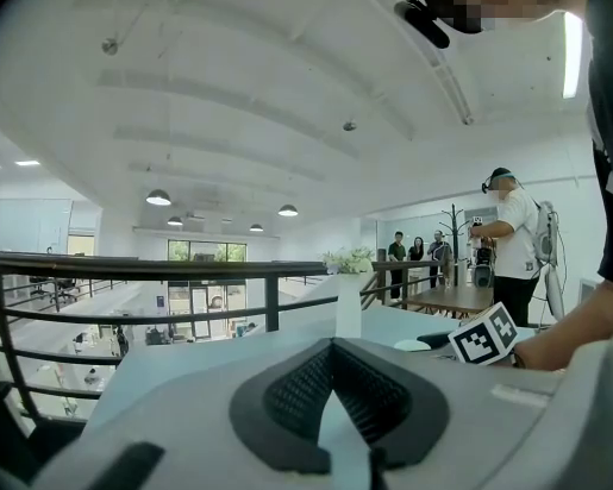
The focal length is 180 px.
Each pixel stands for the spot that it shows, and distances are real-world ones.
Euclidean distance the spot at pixel <358, 140> to the spot at pixel <191, 300> ... 8.1 m
3D distance between the spot at pixel <462, 115> and the spot at pixel <231, 159> ... 5.2 m
the spot at pixel <231, 159> z-depth ... 4.4 m
camera depth of the spot at pixel <202, 115> ... 3.0 m
closer one (the spot at pixel <325, 194>, the spot at pixel <462, 115>) ... the spot at pixel <462, 115>
farther of the spot at pixel <358, 140> and the spot at pixel <191, 300> ... the spot at pixel <191, 300>
camera range to the spot at pixel <369, 177> ... 4.2 m
range the spot at pixel <369, 177> to the spot at pixel <325, 194> ... 1.7 m
